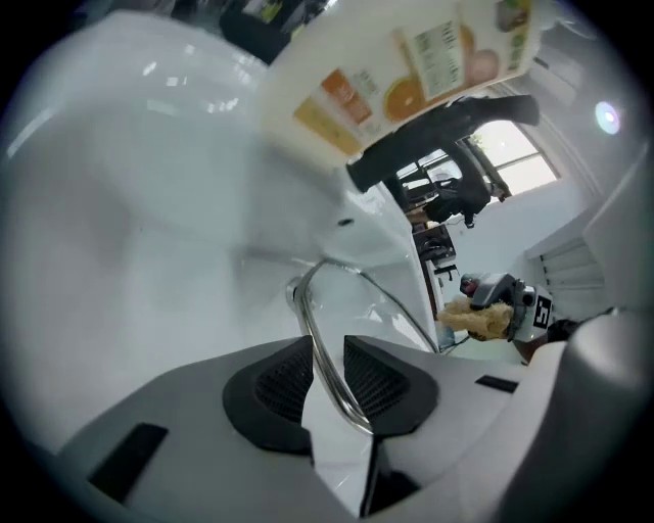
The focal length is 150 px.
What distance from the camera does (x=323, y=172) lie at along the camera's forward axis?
0.134 metres

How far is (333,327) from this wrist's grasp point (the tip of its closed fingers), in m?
0.149

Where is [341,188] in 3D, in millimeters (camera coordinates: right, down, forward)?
(15, -80, 159)

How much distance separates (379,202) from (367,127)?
16.0 centimetres

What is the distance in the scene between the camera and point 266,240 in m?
0.182

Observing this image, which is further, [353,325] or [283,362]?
[353,325]

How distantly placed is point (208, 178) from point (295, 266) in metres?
0.166

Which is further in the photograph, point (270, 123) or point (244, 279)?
point (244, 279)

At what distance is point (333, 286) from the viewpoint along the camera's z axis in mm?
278

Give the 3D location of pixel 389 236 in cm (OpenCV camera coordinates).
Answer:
(10.6, -4.3, 25.3)

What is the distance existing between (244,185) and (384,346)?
154mm

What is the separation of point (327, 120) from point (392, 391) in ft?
0.531

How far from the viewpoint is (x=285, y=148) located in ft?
0.323

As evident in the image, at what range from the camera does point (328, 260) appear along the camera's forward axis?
27.0cm

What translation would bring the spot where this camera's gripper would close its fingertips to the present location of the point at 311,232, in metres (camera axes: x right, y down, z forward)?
(-0.029, -0.091, 0.086)

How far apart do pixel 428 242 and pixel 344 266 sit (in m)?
2.435

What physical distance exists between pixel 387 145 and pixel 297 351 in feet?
0.695

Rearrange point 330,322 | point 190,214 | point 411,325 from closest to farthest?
point 190,214 < point 330,322 < point 411,325

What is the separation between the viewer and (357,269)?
32.8cm

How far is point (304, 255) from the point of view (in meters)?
0.237

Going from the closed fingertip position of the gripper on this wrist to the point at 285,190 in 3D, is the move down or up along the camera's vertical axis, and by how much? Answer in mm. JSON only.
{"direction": "up", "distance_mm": 118}

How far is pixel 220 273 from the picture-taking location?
0.148 meters

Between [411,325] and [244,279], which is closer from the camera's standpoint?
[244,279]

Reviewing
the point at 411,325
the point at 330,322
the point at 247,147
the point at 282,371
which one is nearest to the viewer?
the point at 282,371

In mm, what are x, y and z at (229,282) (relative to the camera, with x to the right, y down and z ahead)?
(-110, 24, 156)

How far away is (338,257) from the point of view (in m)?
0.269

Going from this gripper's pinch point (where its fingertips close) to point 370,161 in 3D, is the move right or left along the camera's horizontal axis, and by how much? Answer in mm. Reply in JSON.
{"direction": "right", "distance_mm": 43}
